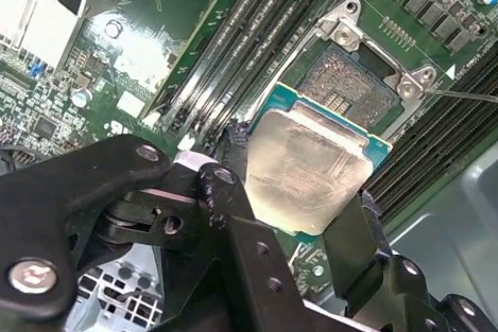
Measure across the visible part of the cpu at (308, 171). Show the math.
Actual span ≈ 4.2 cm
Edges: (248, 138), (352, 196)
Span in the image = √((352 - 248)² + (196 - 138)²) = 119 px
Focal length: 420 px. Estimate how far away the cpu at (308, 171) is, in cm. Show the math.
Distance = focal length × actual span / span in the image = 420 × 4.2 / 119 = 14.8 cm
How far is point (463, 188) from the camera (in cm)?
25.6
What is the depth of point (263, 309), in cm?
7.1
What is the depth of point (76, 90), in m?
0.240
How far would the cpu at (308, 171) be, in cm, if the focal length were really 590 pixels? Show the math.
Distance = focal length × actual span / span in the image = 590 × 4.2 / 119 = 20.8 cm
